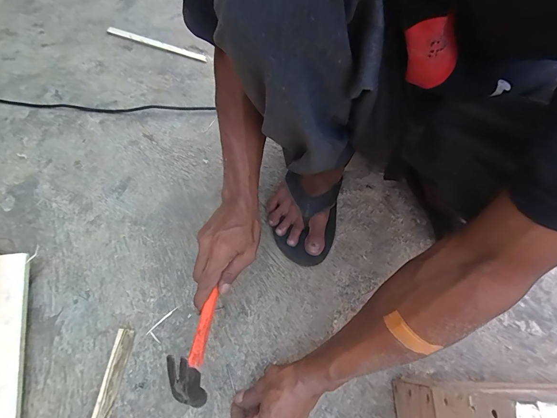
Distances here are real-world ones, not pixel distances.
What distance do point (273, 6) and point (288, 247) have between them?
399mm

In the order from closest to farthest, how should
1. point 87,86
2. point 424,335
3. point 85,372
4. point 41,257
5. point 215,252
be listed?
point 424,335 → point 215,252 → point 85,372 → point 41,257 → point 87,86

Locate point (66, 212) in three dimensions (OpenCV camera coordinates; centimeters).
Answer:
(-38.6, 0.6, 56.2)

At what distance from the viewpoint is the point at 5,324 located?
438 millimetres

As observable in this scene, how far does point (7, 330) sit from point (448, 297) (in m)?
0.565

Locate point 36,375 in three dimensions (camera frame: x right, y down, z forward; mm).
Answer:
(-358, 245, 454)

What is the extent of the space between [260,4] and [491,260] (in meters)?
0.254

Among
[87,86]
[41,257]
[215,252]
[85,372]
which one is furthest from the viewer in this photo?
[87,86]

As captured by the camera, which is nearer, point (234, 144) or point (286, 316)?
point (234, 144)

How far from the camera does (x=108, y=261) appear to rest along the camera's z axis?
1.753 ft

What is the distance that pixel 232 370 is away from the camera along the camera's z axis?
47.6 cm

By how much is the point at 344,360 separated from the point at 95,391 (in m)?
0.367

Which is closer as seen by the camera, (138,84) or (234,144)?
(234,144)

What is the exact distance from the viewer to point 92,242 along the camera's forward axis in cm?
54.3

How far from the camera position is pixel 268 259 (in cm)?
55.0

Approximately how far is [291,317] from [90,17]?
875 millimetres

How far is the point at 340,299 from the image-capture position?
524mm

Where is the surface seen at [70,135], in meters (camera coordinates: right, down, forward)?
(-0.427, -0.151, 0.634)

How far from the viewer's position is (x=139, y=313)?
1.644ft

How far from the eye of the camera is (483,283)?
0.889ft

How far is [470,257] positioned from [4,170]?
74.8cm

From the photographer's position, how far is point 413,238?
577 mm

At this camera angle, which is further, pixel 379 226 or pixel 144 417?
pixel 379 226
